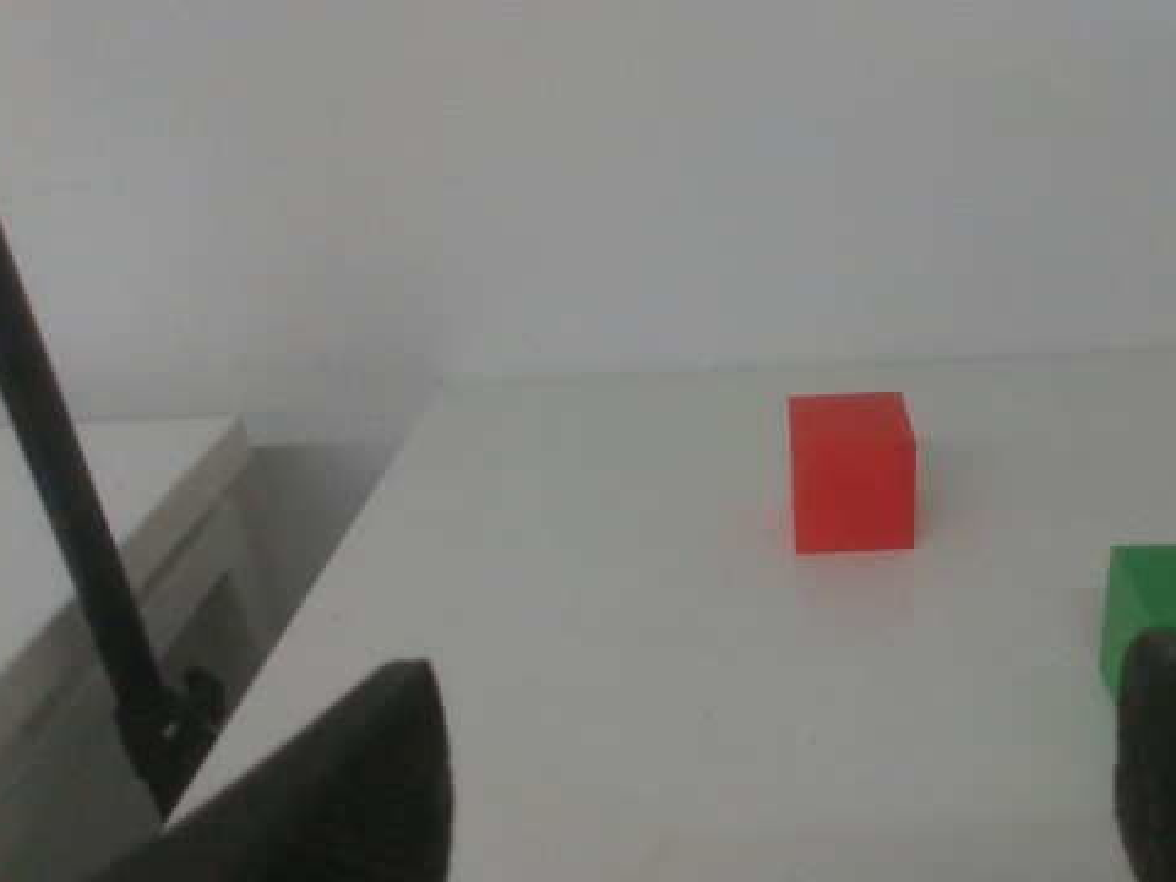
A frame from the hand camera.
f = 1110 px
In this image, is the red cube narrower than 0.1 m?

Yes

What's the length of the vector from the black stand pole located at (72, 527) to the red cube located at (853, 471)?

They're about 0.297 m apart.

